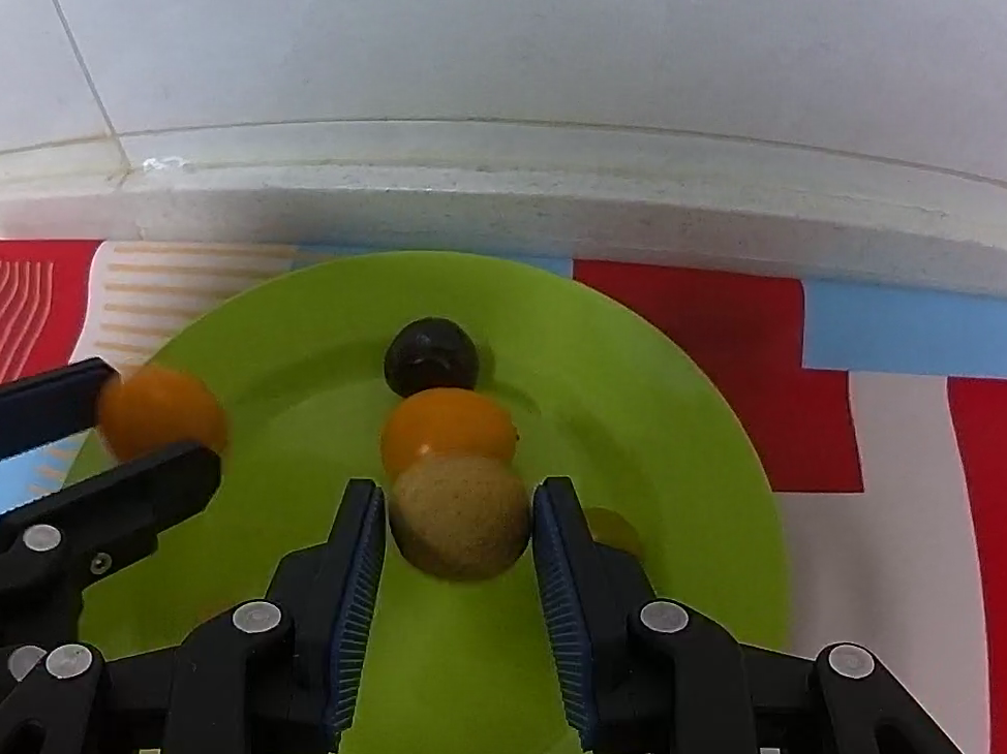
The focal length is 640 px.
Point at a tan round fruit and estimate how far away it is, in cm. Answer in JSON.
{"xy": [460, 515], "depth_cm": 10.8}
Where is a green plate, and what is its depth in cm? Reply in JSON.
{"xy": [688, 422], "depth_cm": 17.7}
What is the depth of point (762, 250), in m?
0.207
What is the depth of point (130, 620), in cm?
15.8
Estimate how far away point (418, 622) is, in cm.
16.2
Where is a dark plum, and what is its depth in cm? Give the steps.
Pixel: (431, 355)
Edges: (383, 361), (478, 350)
Apparent span = sqrt((478 - 383)^2 + (361 - 350)^2) = 96 px
True span: about 2.9 cm
Depth = focal length * true span / apparent span = 640 * 2.9 / 96 = 19.3 cm
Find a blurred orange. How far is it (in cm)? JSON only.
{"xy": [162, 412], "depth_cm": 14.3}
